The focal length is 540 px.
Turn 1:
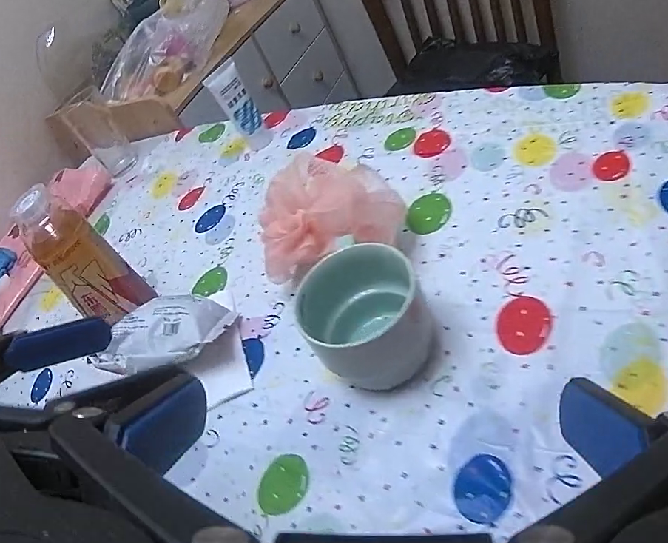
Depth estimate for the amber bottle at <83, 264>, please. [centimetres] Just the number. 48
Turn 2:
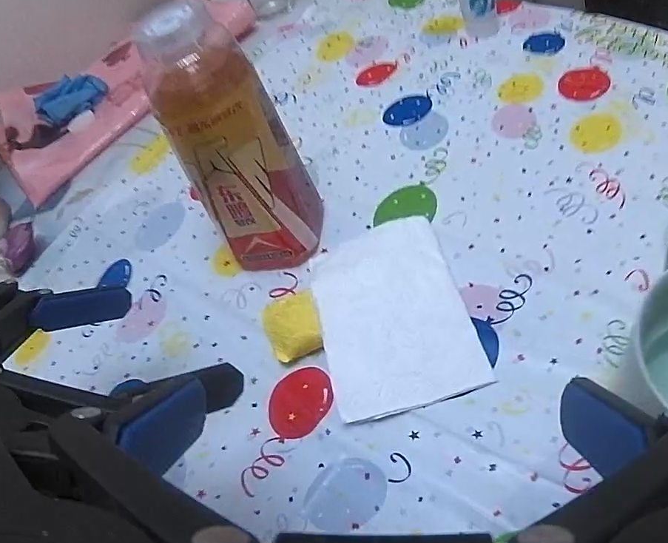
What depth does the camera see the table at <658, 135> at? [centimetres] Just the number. 36
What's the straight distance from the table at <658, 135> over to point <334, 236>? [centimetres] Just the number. 26
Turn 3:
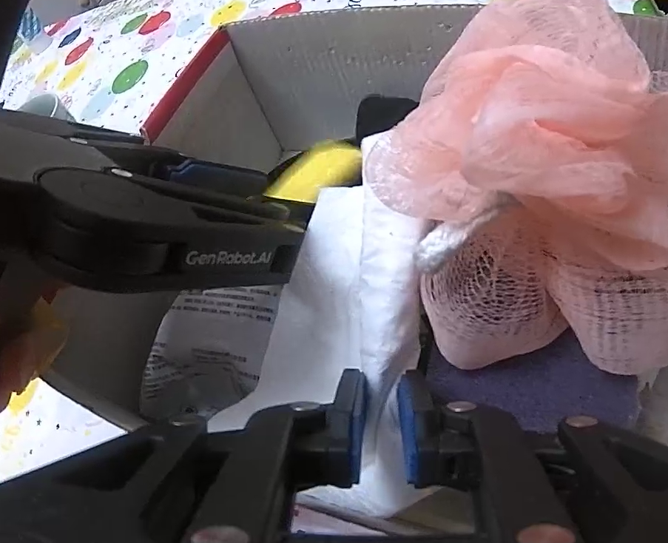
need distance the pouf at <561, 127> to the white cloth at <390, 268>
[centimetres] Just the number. 6
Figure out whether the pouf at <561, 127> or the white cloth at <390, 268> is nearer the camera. pouf
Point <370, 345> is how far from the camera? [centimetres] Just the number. 15
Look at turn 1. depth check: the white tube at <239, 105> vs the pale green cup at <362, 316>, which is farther white tube
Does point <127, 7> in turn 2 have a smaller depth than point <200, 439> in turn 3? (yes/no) No
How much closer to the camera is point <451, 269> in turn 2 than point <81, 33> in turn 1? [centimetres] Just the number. 63
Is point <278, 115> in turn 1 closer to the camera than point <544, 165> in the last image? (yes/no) No
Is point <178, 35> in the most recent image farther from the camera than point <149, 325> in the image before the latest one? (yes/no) Yes
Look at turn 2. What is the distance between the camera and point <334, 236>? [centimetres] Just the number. 39
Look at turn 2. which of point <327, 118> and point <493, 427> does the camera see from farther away point <327, 118>
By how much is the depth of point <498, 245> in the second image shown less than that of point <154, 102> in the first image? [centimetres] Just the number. 52
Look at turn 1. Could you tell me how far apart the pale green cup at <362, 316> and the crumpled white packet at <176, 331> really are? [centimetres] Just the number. 16
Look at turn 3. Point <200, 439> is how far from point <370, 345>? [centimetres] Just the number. 7
